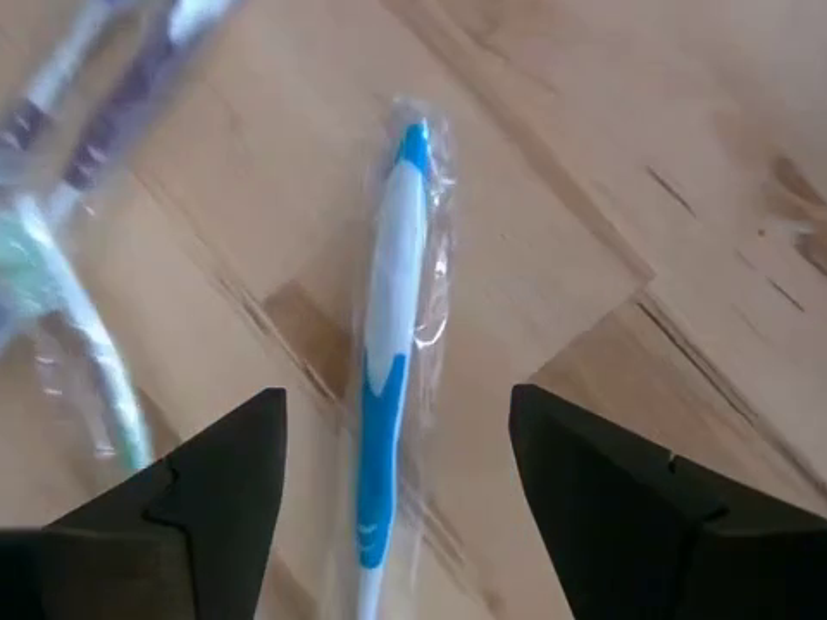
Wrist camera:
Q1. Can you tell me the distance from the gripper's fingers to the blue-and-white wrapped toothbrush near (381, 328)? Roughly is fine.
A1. Roughly 0.04 meters

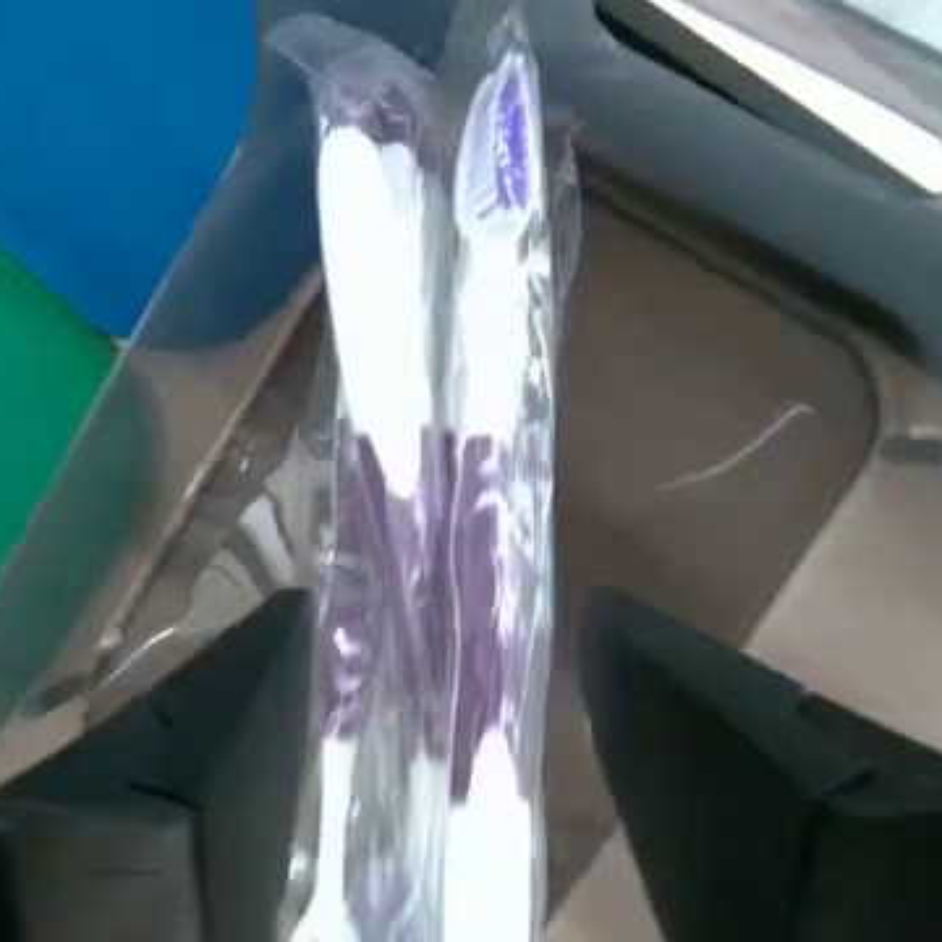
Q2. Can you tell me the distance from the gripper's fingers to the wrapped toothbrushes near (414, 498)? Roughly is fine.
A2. Roughly 0.03 meters

